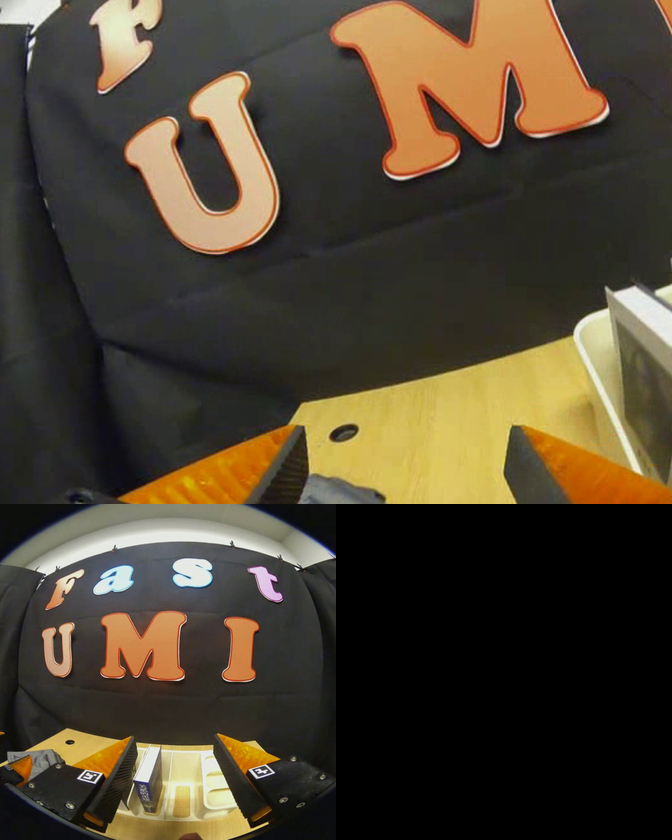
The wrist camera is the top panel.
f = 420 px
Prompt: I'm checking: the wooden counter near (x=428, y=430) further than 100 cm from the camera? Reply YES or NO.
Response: NO.

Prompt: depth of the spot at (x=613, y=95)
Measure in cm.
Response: 47.2 cm.

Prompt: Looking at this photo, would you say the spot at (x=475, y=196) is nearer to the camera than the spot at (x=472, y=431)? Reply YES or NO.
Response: NO.

